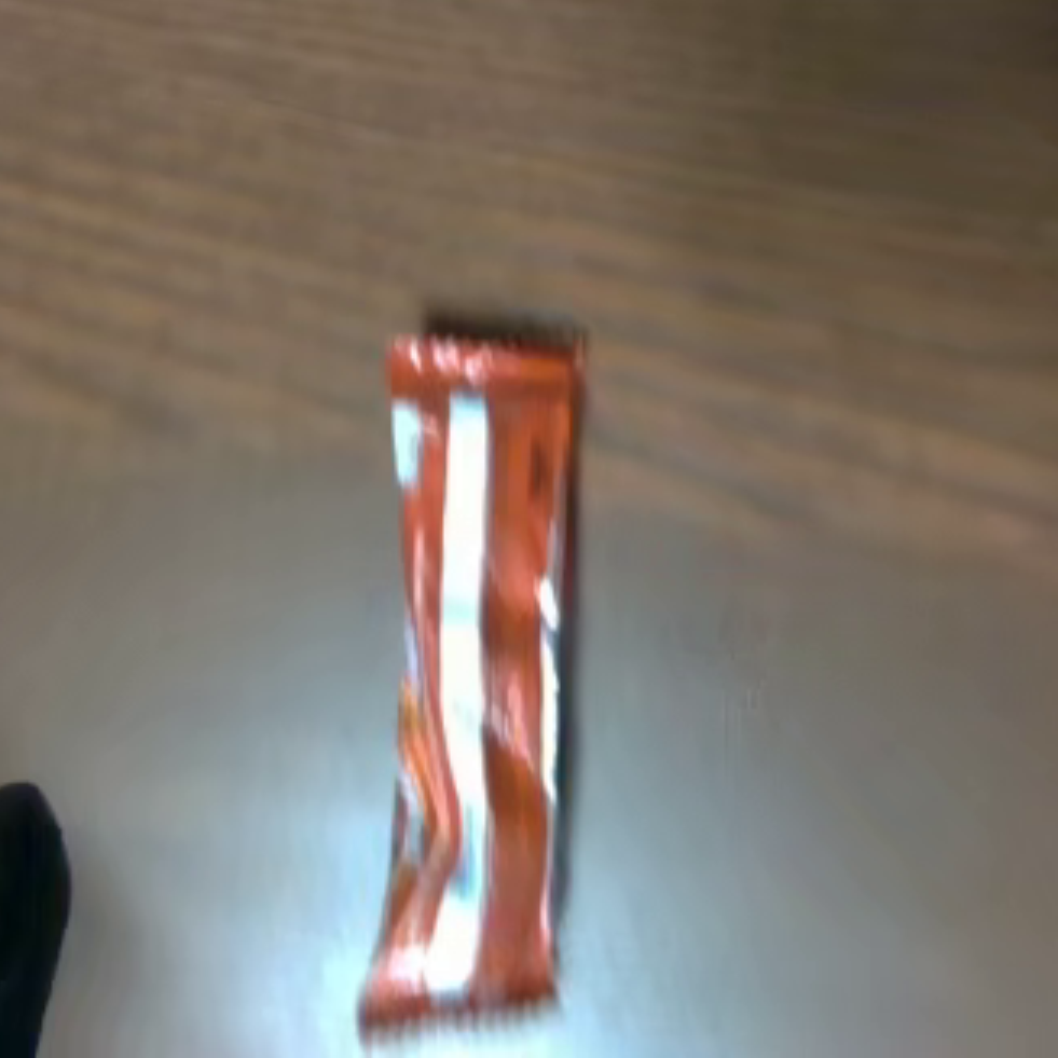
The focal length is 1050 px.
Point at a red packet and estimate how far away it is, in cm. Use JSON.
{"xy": [483, 389], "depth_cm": 26.9}
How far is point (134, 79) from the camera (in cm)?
29.0
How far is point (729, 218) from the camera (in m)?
0.276
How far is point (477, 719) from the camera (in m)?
0.263
